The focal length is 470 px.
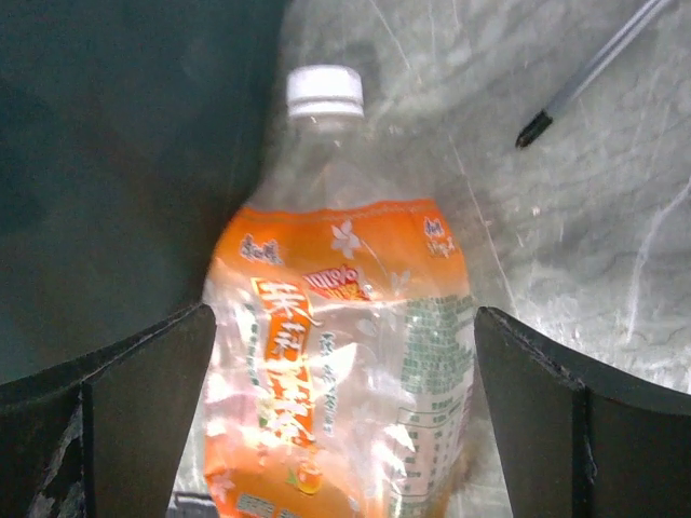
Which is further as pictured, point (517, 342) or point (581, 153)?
point (581, 153)

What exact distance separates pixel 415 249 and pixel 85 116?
10.8 centimetres

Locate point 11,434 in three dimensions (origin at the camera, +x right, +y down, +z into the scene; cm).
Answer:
(-4.6, 2.4, 6.6)

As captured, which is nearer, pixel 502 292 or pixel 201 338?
pixel 201 338

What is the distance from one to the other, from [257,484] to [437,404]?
9.3cm

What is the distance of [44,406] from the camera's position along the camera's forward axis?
0.238 ft

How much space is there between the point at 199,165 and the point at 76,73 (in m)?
0.061

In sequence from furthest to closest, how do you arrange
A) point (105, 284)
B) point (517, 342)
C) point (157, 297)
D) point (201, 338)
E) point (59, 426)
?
point (157, 297), point (105, 284), point (201, 338), point (517, 342), point (59, 426)

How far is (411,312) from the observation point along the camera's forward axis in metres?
0.153

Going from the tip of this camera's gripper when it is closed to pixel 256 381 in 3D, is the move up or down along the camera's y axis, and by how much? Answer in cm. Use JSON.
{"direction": "down", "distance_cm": 3.3}

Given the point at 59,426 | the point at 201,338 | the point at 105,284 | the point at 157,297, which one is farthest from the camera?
the point at 157,297

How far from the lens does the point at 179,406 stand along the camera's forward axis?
12.3 cm

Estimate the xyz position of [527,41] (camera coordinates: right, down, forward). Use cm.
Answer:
(6.3, -7.5, 15.7)

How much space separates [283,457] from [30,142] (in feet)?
0.474

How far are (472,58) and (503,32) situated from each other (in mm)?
13

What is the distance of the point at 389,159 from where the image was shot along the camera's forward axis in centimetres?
19.7

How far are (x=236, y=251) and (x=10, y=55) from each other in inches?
3.44

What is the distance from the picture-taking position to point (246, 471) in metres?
0.202

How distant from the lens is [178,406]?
0.122 meters

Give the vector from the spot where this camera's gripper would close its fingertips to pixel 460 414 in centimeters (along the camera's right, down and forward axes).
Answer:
(4.0, 3.7, 1.3)

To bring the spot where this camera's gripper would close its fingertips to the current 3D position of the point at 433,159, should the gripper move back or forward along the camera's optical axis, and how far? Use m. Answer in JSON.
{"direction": "forward", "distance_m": 0.036}

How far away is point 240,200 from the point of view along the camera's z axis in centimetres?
22.6

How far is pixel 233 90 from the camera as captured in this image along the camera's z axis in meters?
0.193

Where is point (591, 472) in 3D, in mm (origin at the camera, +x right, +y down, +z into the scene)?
(39, 34, 72)

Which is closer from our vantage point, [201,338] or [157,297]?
[201,338]

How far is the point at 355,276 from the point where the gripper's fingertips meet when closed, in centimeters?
1.4

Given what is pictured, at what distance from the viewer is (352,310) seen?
16.3 cm
